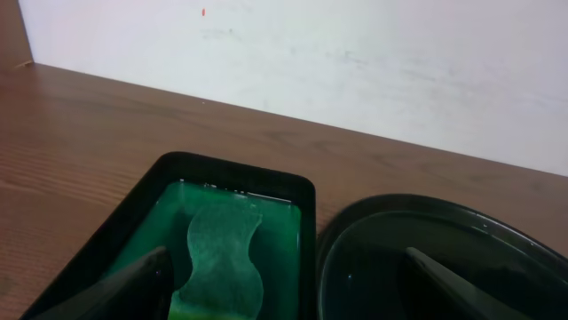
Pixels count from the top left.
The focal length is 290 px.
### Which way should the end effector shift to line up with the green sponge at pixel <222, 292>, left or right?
That's left.

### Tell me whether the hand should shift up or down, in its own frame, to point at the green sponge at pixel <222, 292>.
It's down in the gripper's frame.

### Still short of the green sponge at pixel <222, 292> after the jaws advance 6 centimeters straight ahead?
Yes

